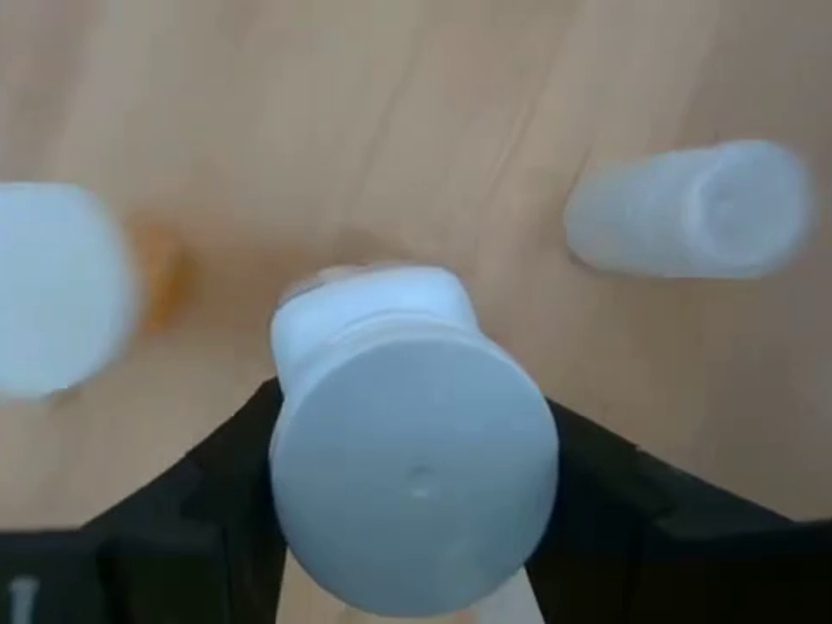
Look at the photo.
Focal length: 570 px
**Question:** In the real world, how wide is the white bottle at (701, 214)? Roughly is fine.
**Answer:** Roughly 3 cm.

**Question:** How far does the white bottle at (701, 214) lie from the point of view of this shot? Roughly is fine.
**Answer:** Depth: 13 cm.

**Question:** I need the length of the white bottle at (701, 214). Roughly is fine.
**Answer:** I'd guess 6 cm.

